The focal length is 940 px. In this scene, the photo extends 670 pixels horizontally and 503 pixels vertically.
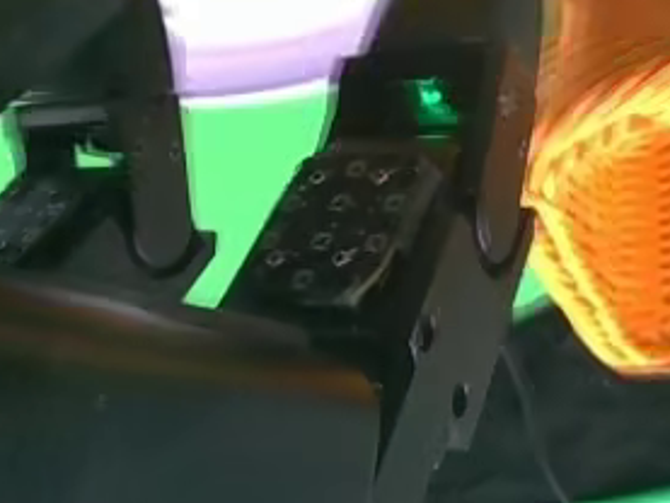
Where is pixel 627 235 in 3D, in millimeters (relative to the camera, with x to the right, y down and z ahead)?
(104, -6, 329)

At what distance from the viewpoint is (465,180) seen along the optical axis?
10.0 centimetres

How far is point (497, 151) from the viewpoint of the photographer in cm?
10.3

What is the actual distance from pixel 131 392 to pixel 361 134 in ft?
0.177

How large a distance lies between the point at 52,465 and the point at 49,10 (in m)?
0.039

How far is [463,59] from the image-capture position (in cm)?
10.4

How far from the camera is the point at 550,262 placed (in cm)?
25.4

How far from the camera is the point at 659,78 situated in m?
0.198

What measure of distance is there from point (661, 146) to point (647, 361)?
0.086 meters

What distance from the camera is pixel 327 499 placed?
0.073 meters

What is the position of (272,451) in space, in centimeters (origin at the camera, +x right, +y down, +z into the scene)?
(-0.4, 1.4, 6.8)

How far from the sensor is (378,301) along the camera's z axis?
3.45 inches

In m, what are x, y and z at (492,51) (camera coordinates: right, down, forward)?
(0.018, -0.023, 0.104)

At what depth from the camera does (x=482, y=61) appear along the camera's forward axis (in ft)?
0.339

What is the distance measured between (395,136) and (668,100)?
11.4 cm

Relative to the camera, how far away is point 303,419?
0.228ft
